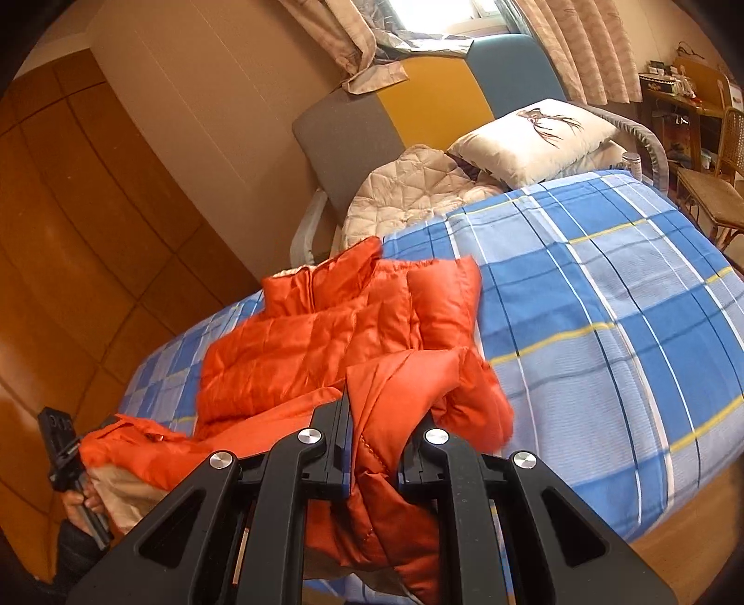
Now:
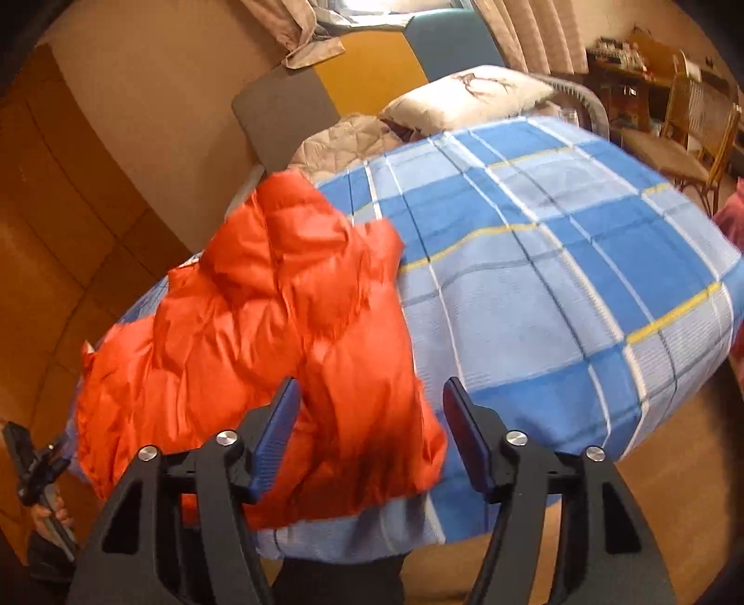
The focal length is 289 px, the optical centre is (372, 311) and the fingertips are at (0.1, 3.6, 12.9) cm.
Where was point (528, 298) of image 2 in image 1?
[601, 405]
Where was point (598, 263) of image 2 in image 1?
[661, 369]
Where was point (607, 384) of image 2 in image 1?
[646, 486]
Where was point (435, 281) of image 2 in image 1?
[523, 379]
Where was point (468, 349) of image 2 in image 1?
[549, 456]
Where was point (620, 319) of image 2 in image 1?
[668, 428]
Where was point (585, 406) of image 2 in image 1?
[626, 503]
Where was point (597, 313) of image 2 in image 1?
[652, 424]
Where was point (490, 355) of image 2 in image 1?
[565, 461]
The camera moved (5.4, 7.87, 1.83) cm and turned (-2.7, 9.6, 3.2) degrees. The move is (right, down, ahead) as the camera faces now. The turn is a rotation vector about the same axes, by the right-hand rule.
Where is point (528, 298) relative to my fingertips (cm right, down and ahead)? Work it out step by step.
Same point in image 1: (601, 405)
Lens distortion: too large to triangulate
Depth ≈ 21.4 cm
Right of the camera ≈ 13.0 cm
Down from the camera ≈ -1.1 cm
From the fingertips = (right, down, depth) - fingertips = (13.0, -1.1, 21.4) - (0.1, 3.6, 12.9) = (12.9, -4.7, 8.5) cm
Between the fingers? no
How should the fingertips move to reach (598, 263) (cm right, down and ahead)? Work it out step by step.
Same point in image 1: (661, 369)
Lens distortion: too large to triangulate
Depth ≈ 20.2 cm
Right of the camera ≈ 20.8 cm
Down from the camera ≈ -4.4 cm
From the fingertips = (right, down, depth) - fingertips = (20.8, -4.4, 20.2) - (0.1, 3.6, 12.9) = (20.7, -8.0, 7.3) cm
Between the fingers? no
